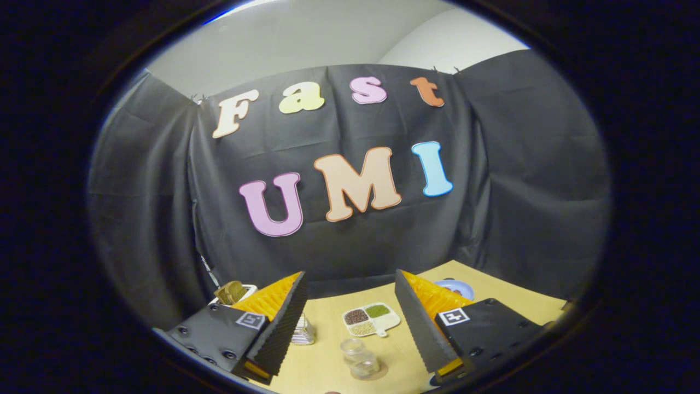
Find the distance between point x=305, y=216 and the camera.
0.690 m

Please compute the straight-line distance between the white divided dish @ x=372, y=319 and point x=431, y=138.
0.917 m

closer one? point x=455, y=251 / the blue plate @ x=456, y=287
The blue plate @ x=456, y=287

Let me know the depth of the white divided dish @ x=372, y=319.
0.400 m

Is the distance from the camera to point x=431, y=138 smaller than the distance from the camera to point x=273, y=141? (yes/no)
No

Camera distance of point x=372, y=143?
0.744 m

